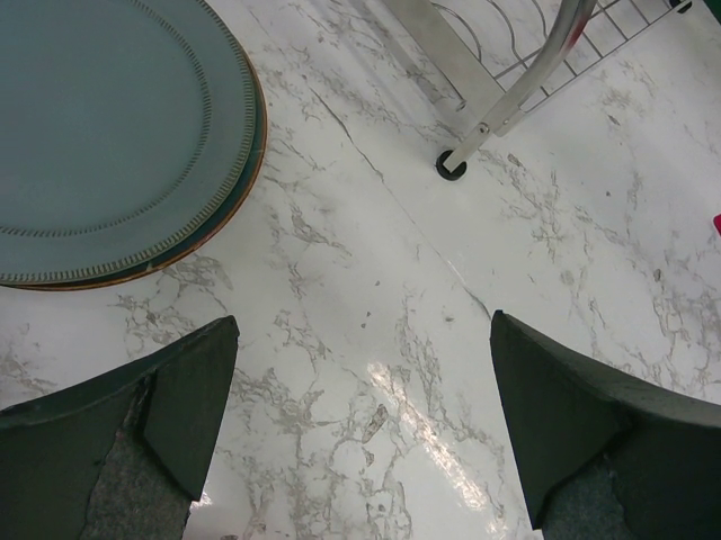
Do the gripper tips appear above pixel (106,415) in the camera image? yes
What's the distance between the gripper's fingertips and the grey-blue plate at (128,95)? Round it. around 23 cm
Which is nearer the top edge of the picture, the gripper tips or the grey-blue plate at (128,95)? the grey-blue plate at (128,95)
